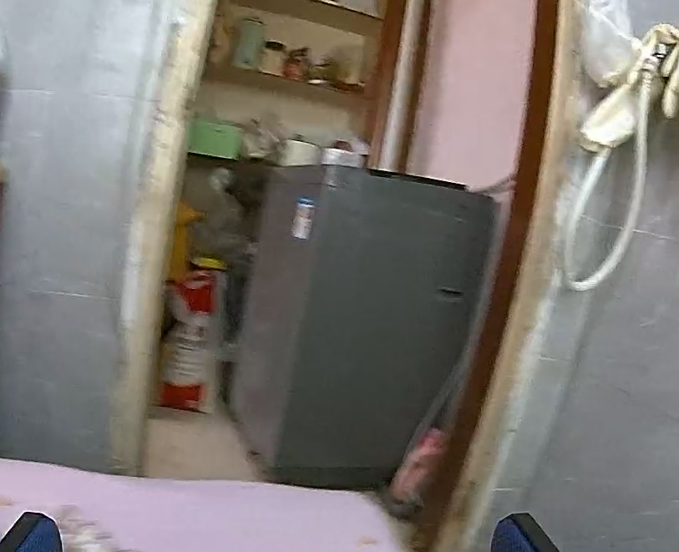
- Please verify whether the lens is less than 2 feet from the doorway at (352,184). (Y/N)
- N.
- Please verify whether the lens is less than 0.65 feet from the spot at pixel (235,551). (Y/N)
- N.
- Please verify whether the lens is less than 2.2 feet from the spot at pixel (380,372). (Y/N)
- N.
- Please verify whether the lens is less than 1.6 feet from the spot at pixel (669,138). (Y/N)
- N.
- Please verify whether the lens is less than 12 feet from the spot at pixel (253,22). (Y/N)
- Y.
- Please verify whether the lens is less than 2 feet from the spot at pixel (562,189). (Y/N)
- N.
- quick check: the spot at pixel (402,265) or the spot at pixel (344,93) closer to cam?
- The spot at pixel (402,265), I think.
